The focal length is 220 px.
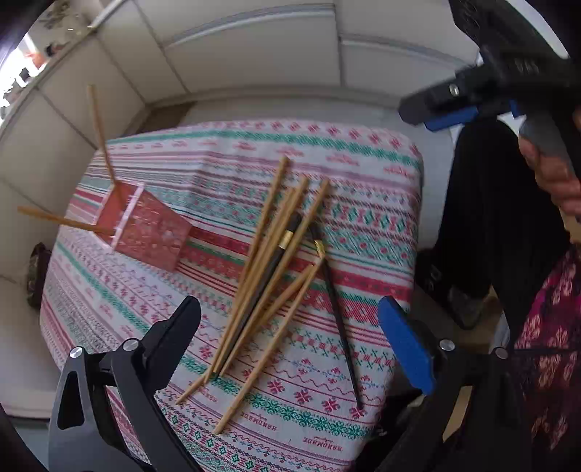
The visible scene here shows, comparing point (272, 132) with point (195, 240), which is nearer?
point (195, 240)

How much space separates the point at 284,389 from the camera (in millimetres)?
186

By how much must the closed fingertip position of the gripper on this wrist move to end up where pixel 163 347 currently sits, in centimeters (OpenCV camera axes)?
(-5.1, 1.0, -5.8)

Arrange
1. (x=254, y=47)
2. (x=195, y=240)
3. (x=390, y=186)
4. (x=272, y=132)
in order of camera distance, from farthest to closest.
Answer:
(x=254, y=47) > (x=272, y=132) > (x=195, y=240) > (x=390, y=186)

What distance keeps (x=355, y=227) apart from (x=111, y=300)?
37.2cm

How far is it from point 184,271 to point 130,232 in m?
0.092

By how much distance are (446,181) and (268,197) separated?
62.0cm

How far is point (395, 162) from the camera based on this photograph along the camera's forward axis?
0.811ft

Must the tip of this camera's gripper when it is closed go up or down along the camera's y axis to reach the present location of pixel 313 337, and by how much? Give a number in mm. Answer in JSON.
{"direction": "down", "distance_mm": 61}

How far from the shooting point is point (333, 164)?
0.263 m

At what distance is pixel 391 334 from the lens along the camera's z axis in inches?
3.71

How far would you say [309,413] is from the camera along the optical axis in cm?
17.1

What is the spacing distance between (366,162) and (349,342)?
20.5 centimetres

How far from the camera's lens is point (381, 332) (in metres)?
0.189

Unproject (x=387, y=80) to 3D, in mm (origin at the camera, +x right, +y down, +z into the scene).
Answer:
(320, -521, 556)

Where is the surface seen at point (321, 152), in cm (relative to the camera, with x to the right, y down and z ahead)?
(4.0, -11.0, 27.2)

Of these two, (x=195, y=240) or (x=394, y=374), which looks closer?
(x=394, y=374)

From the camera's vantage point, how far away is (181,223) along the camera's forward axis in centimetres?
25.1

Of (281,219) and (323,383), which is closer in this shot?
(323,383)

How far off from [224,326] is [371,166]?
0.251 meters

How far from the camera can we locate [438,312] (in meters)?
0.513

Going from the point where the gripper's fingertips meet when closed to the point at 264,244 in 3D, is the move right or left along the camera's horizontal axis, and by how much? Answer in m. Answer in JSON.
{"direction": "left", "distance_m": 0.028}

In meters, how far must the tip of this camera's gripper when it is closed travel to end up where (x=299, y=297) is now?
0.088

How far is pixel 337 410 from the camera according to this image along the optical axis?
16.7 cm

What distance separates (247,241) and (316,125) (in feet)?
0.623

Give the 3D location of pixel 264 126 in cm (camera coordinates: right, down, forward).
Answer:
(-3.9, -17.0, 31.2)

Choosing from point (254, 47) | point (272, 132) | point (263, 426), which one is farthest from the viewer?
point (254, 47)
